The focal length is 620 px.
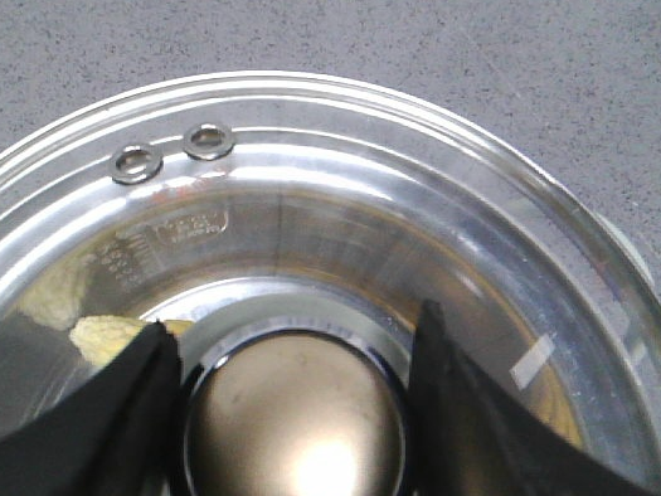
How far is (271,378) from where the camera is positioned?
0.108 meters

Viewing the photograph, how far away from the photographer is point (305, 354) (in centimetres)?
11.0

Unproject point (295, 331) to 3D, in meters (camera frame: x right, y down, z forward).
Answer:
(-0.006, 0.015, 0.112)

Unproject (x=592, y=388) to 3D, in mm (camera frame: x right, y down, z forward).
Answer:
(77, 41, 186)

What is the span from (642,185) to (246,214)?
0.283 metres

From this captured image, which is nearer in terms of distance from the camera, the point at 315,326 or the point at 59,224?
the point at 315,326

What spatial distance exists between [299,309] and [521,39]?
0.355m

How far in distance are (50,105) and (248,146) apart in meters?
0.235

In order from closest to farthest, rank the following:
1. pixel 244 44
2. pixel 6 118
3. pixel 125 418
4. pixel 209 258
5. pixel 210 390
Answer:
pixel 125 418 → pixel 210 390 → pixel 209 258 → pixel 6 118 → pixel 244 44

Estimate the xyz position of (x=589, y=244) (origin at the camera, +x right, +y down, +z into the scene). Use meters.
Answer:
(0.076, -0.001, 0.186)

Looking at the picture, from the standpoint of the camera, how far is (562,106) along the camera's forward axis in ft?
1.326

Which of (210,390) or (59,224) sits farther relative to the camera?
(59,224)

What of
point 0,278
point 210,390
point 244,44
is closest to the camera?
point 210,390

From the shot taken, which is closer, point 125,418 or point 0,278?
point 125,418

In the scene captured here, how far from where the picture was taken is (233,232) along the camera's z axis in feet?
0.700

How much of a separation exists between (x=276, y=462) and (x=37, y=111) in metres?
0.342

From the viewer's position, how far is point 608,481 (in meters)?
0.076

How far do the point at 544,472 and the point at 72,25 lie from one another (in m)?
0.415

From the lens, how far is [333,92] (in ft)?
0.648

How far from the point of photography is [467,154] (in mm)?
195

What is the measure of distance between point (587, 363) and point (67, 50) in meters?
0.357

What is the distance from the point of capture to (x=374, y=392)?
0.357 feet

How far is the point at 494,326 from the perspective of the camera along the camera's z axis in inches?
7.86
